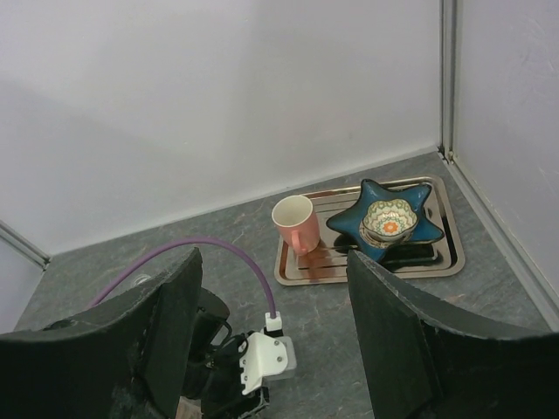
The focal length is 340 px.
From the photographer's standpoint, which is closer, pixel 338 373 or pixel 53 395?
pixel 53 395

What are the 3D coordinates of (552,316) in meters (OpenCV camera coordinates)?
(0.398, 0.154, 0.490)

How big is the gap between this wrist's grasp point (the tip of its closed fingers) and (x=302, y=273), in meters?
0.540

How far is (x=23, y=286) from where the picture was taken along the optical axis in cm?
97.9

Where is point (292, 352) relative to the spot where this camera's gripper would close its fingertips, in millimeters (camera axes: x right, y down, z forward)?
(19, 147, 252)

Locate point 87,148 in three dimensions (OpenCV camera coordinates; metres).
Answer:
(-0.448, -0.145, 0.798)

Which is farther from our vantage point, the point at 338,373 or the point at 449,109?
the point at 449,109

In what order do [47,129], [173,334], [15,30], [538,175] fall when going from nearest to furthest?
[173,334]
[538,175]
[15,30]
[47,129]

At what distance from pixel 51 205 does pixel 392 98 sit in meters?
0.908

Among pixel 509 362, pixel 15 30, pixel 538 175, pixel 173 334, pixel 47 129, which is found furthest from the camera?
pixel 47 129

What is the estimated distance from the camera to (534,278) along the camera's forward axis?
1.755 feet

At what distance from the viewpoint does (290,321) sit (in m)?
0.618

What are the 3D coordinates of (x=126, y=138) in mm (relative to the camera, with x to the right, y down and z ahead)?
(-351, -167, 785)

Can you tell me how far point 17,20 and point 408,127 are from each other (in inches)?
31.95

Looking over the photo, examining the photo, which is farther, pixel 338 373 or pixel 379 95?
pixel 379 95

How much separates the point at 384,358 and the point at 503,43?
590mm

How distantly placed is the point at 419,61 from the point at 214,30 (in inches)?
16.27

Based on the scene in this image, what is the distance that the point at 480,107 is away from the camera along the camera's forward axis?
2.042 ft

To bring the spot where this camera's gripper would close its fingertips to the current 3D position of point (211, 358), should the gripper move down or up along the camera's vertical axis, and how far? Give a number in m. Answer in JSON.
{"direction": "down", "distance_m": 0.153}

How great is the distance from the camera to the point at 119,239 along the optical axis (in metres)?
0.966

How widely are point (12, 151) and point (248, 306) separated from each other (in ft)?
2.190

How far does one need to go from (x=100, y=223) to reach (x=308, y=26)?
753 mm

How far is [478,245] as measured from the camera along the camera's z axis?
598mm

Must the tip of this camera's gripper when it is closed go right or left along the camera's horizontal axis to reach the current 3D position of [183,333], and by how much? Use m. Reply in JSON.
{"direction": "left", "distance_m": 0.031}

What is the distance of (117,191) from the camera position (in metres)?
0.889

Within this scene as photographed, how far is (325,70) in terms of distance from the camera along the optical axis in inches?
27.43

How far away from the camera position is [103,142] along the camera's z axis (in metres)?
0.789
